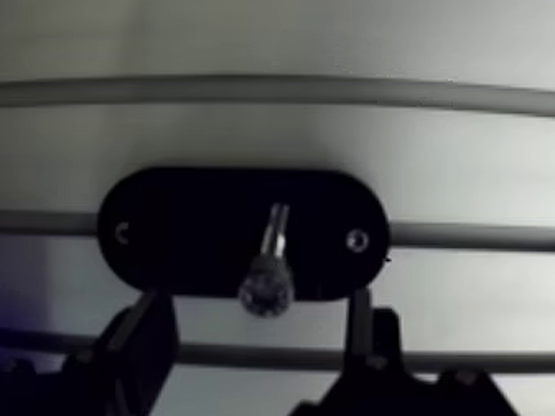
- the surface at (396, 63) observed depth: 0.21 metres
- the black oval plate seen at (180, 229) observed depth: 0.22 metres
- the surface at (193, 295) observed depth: 0.22 metres
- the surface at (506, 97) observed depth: 0.22 metres
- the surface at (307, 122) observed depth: 0.22 metres
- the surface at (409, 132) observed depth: 0.21 metres
